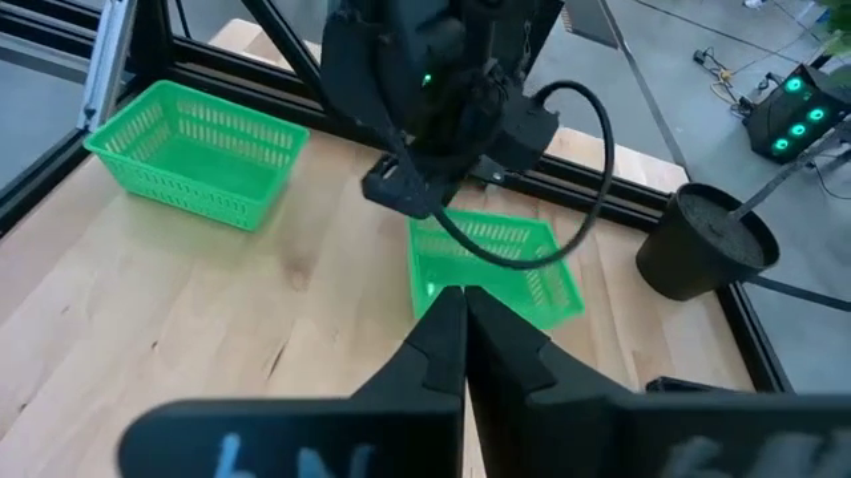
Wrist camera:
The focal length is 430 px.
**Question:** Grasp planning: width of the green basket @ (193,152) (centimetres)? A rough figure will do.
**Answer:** Around 15 cm

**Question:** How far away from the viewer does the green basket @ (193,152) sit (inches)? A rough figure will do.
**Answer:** Around 17 in

